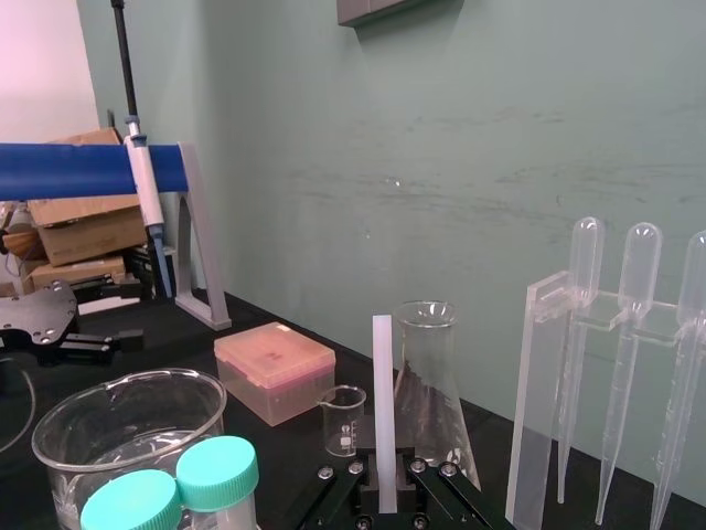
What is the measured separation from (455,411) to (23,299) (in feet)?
1.20

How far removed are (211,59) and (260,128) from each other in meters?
0.33

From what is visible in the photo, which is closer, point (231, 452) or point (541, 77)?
point (231, 452)

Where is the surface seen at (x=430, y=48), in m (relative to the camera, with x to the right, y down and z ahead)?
(0.121, -0.370, 0.713)

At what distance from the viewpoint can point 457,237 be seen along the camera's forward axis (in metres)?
0.74

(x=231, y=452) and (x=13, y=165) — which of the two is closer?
(x=231, y=452)

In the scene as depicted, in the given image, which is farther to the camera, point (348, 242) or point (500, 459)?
point (348, 242)

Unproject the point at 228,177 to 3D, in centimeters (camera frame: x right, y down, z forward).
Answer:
(-39.4, -29.0, 132.8)

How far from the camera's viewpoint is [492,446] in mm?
385

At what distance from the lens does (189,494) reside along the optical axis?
0.579ft

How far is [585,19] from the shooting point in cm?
53.9

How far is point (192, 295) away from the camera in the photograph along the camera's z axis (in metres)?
0.76

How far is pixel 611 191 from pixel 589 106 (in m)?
0.11

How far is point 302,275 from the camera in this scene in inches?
44.22

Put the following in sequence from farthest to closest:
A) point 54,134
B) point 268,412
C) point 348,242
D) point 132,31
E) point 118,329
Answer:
point 54,134
point 132,31
point 348,242
point 118,329
point 268,412

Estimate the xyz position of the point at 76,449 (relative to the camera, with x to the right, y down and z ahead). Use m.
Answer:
(-0.159, 0.101, 0.244)

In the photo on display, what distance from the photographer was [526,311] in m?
0.21

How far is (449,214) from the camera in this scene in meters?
0.75

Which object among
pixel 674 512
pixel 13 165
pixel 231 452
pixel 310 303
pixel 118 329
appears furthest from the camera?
pixel 310 303

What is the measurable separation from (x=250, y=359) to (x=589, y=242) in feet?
1.10

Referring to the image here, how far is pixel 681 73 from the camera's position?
18.84 inches

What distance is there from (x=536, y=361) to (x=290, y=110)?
3.124 feet

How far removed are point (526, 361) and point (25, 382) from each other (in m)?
0.57
